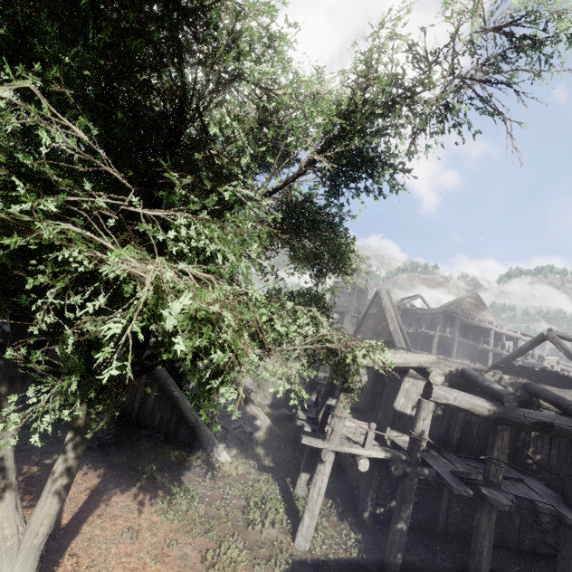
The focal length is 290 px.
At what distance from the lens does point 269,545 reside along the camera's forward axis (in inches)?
307

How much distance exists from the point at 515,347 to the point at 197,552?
4071cm

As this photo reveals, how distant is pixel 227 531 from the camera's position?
26.2 feet

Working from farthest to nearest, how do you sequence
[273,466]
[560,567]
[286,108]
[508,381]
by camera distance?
[273,466], [508,381], [560,567], [286,108]

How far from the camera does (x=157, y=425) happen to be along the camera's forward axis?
1330 cm

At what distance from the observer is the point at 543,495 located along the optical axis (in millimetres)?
8274

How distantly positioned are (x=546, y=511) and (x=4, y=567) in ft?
39.2

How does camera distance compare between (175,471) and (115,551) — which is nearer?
(115,551)

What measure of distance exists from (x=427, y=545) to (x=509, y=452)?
4289 millimetres

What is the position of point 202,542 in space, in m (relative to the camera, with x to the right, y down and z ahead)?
(-2.15, 6.64, 7.44)

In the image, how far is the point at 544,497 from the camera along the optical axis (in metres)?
8.18

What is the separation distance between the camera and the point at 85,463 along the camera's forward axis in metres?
9.84

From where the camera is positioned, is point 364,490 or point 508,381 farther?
point 508,381

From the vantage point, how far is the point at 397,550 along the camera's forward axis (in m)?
7.61

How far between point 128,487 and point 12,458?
518cm

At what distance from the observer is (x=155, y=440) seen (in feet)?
40.8

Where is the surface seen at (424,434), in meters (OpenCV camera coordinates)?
(3.97, 4.27, 8.23)

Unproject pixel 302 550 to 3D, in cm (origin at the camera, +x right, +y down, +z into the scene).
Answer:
(46, 723, 784)

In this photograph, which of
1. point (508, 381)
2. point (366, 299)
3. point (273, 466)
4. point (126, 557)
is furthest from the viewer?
point (366, 299)

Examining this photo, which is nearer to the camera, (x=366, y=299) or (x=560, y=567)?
(x=560, y=567)

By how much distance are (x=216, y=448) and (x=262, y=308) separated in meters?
8.72

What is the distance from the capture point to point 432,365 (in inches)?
349

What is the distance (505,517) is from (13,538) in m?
13.6
